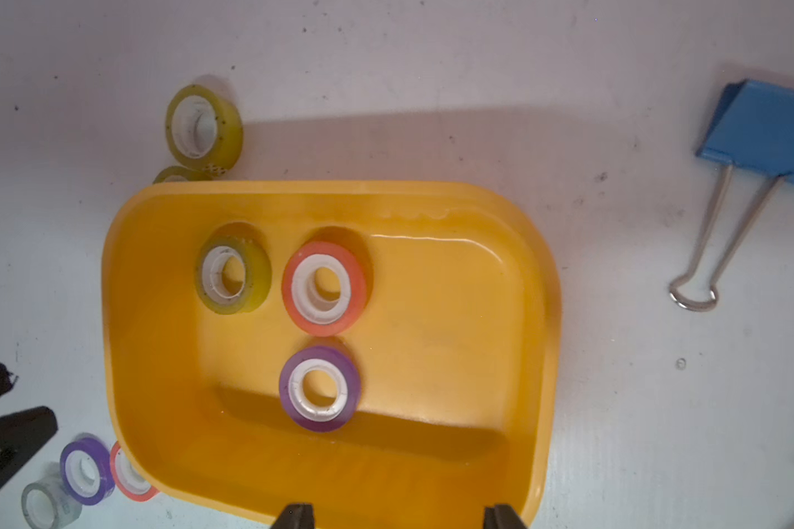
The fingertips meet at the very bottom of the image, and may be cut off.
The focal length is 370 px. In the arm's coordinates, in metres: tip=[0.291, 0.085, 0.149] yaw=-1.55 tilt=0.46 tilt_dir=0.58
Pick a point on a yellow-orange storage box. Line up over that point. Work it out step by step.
Yellow-orange storage box: pixel (149, 385)
Spot straight below the gripper: (468, 384)
Error right in the image ≈ -0.200 m
Error up in the image ≈ -0.006 m
Image right, in the arm's axes = (cos(yaw), sin(yaw)) = (cos(-1.55), sin(-1.55)) = (0.021, -1.000)
Image up, in the arm's axes = (-sin(yaw), cos(yaw)) = (1.000, 0.021)
Move = error right × image right + error up × image up = -0.200 × (0.021, -1.000) + (-0.006) × (1.000, 0.021) = (-0.010, 0.200) m
Target = tip + move = (0.291, 0.085) + (-0.010, 0.200) = (0.281, 0.285) m
Length of the move = √((-0.010)² + 0.200²) = 0.200 m
Lined up before the move (within 0.02 m)? 0.200 ≥ 0.02, so no
